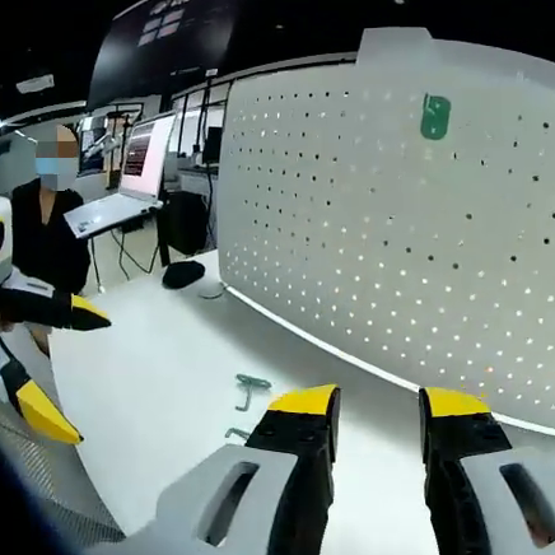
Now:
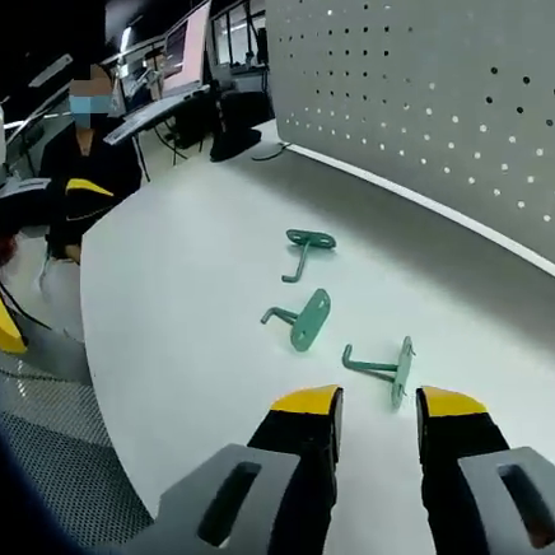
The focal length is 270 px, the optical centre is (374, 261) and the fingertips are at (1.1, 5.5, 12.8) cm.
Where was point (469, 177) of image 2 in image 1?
[402, 338]
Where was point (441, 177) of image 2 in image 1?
[370, 338]
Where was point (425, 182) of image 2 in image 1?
[354, 342]
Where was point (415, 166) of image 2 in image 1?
[347, 326]
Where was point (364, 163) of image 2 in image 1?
[294, 318]
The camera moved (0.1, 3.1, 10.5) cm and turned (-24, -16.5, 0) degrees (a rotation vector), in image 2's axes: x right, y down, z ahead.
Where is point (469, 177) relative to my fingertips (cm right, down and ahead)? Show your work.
Match in image 1: (402, 338)
Lens distortion: too large to triangulate
Depth ≈ 22.4 cm
Right of the camera ≈ 8.5 cm
Down from the camera ≈ -7.6 cm
Offset = (right, down, depth) - fingertips = (8.5, -7.6, 22.4) - (1.1, 5.5, 12.8) = (7.4, -13.1, 9.6) cm
Between the fingers? no
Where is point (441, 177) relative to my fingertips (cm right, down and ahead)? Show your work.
Match in image 1: (370, 338)
Lens distortion: too large to triangulate
Depth ≈ 24.5 cm
Right of the camera ≈ 6.4 cm
Down from the camera ≈ -8.1 cm
Offset = (right, down, depth) - fingertips = (6.4, -8.1, 24.5) - (1.1, 5.5, 12.8) = (5.3, -13.6, 11.7) cm
Between the fingers? no
